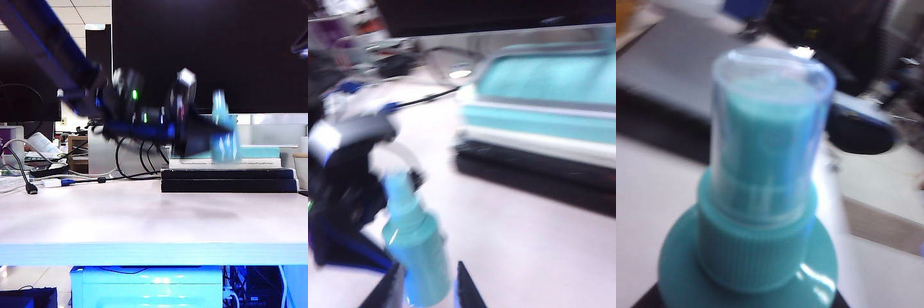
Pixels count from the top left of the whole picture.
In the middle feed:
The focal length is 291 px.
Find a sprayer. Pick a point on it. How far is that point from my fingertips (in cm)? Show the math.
Where the fingertips would meet: at (431, 266), depth ≈ 9.6 cm
Sprayer: at (418, 250), depth ≈ 22.5 cm
Forward = object depth - fingertip depth = 22.5 - 9.6 = 12.9 cm
Right of the fingertips ≈ -2.2 cm
Down from the fingertips ≈ 3.8 cm
Straight-line distance = sqrt(forward^2 + right^2 + down^2) = sqrt(12.9^2 + (-2.2)^2 + 3.8^2) = 13.6 cm
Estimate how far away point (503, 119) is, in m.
0.381
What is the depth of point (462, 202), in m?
0.421
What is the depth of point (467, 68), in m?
0.646
